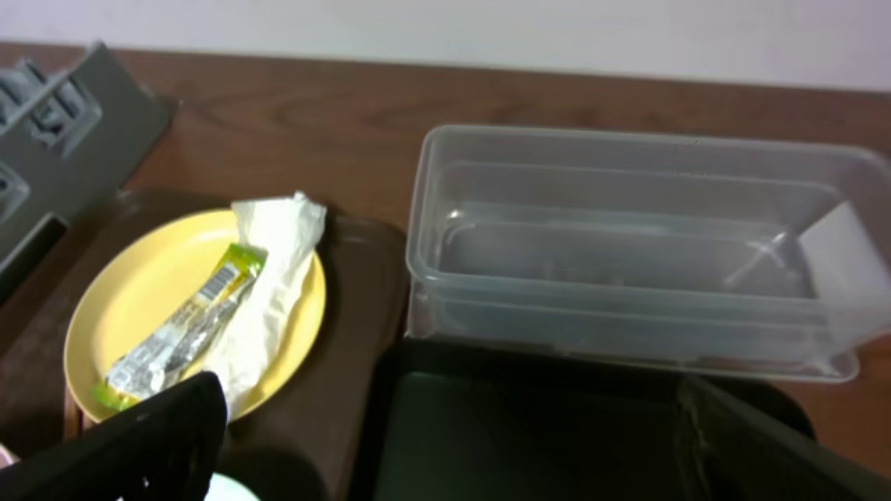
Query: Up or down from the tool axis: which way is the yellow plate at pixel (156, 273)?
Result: It's down in the gripper's frame.
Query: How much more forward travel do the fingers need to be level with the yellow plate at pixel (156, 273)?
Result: The yellow plate: 25.3 centimetres.
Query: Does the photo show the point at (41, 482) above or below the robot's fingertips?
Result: The point at (41, 482) appears below the robot's fingertips in the photo.
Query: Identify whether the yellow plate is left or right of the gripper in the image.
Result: Should be left.
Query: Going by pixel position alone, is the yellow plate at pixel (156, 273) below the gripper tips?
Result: No.
